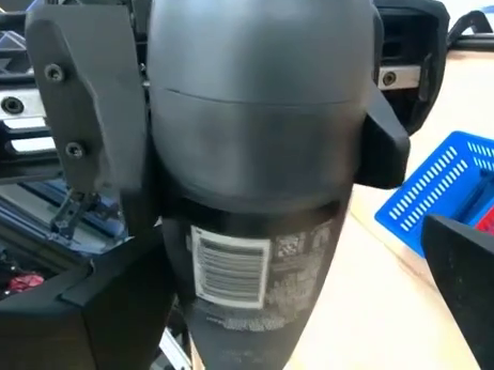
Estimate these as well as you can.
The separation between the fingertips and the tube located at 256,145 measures 5.8 cm.
